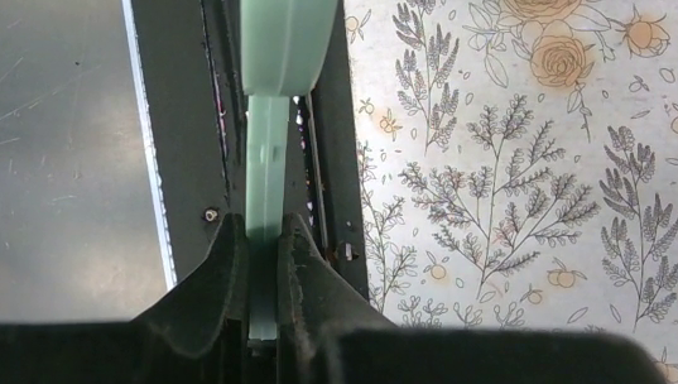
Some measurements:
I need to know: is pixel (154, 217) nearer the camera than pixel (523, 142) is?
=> No.
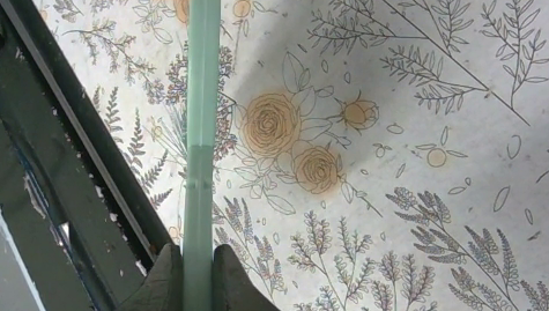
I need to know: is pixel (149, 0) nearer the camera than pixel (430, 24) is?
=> No.
